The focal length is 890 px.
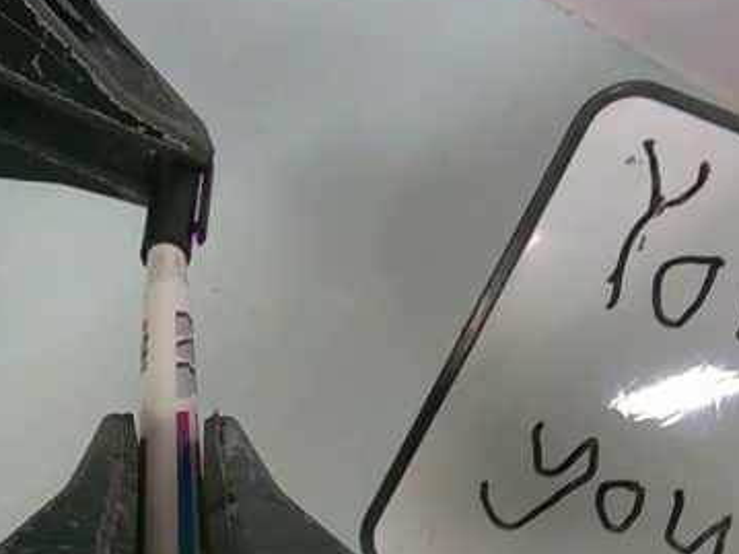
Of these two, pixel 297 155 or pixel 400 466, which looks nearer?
pixel 400 466

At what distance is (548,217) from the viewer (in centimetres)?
34.4

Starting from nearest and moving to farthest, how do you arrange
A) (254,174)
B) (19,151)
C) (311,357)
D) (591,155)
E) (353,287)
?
(19,151), (591,155), (311,357), (353,287), (254,174)

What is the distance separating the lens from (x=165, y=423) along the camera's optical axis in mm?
133

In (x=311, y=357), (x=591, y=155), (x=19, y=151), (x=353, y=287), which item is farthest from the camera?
(x=353, y=287)

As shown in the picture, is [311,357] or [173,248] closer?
[173,248]

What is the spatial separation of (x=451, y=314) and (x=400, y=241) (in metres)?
0.053

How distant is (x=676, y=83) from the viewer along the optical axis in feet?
2.261

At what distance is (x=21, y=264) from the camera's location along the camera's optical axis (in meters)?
0.429

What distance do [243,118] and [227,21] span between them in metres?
0.099

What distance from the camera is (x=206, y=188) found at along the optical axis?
21.0cm

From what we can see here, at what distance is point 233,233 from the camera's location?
1.583ft

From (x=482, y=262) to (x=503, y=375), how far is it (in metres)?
0.178

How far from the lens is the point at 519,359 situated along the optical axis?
34.7 centimetres

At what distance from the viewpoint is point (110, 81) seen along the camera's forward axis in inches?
7.30

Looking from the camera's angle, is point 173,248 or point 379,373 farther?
point 379,373

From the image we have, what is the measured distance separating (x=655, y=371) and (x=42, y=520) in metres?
0.286

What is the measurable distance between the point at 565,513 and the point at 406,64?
1.186 feet

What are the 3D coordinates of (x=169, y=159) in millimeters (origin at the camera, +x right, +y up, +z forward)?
(-47, 27, 204)

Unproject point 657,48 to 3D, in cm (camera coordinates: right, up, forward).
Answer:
(19.7, 16.1, 69.5)

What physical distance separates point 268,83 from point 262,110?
28 millimetres

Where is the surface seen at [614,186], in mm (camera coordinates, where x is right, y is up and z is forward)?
(84, 31, 341)

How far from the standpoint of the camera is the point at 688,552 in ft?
1.140
